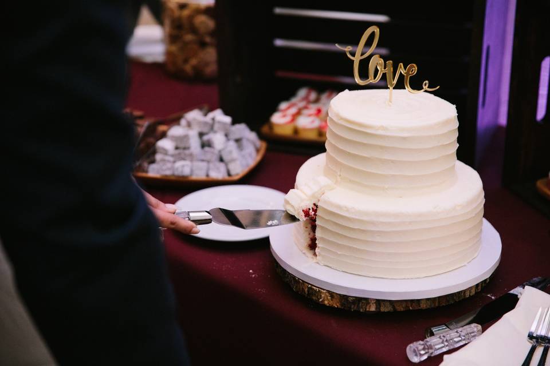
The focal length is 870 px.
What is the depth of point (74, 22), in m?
0.72
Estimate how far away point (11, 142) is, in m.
0.73
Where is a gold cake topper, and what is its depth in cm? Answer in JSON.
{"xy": [381, 65], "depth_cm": 117.2}
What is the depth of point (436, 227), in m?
1.11
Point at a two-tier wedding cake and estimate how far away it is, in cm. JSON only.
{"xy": [389, 189], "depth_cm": 112.3}
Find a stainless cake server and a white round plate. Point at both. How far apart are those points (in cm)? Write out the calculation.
Stainless cake server: pixel (239, 217), depth ≈ 120.6 cm
White round plate: pixel (386, 285), depth ≈ 111.1 cm
Difference in the image plane ≈ 20.8 cm
Depth difference = 120.6 - 111.1 = 9.5 cm
Total distance = √(difference in the image plane² + depth difference²) = √(20.8² + 9.5²) = 22.9 cm
